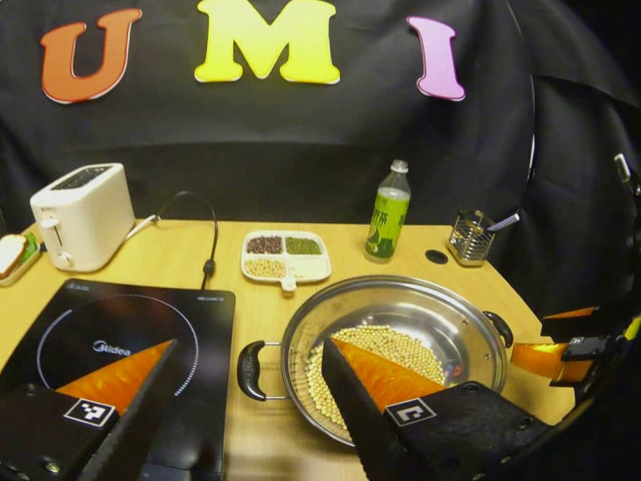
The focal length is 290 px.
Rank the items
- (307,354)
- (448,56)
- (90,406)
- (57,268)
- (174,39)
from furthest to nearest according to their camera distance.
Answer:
1. (448,56)
2. (174,39)
3. (57,268)
4. (307,354)
5. (90,406)

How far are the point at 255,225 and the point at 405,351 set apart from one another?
43.5cm

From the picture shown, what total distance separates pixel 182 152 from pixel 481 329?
0.689m

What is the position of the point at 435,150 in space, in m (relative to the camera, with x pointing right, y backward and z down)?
(0.332, -0.701, -0.271)

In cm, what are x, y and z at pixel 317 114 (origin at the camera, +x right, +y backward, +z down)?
(0.6, -60.5, -33.5)

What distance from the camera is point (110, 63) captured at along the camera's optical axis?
0.396 meters

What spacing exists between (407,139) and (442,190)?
0.198 m

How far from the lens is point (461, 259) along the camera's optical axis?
20.89 inches

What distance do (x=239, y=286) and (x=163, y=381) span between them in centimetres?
33.2

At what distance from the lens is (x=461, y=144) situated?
0.669 metres

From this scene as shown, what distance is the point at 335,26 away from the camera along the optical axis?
1.657 ft

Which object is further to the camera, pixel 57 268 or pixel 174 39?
pixel 174 39

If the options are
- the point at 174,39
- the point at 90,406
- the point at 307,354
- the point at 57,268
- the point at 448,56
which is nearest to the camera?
the point at 90,406

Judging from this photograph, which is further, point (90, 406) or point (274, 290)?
point (274, 290)

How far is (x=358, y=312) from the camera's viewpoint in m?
0.353

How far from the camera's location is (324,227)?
2.050ft

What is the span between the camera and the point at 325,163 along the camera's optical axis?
0.667 meters

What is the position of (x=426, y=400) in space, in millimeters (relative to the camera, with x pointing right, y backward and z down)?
(42, -80, 64)

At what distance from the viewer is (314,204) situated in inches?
28.25

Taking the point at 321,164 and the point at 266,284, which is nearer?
the point at 266,284

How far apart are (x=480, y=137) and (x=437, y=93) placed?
0.177m

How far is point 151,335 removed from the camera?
0.249 m

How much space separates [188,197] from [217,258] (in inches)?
9.51
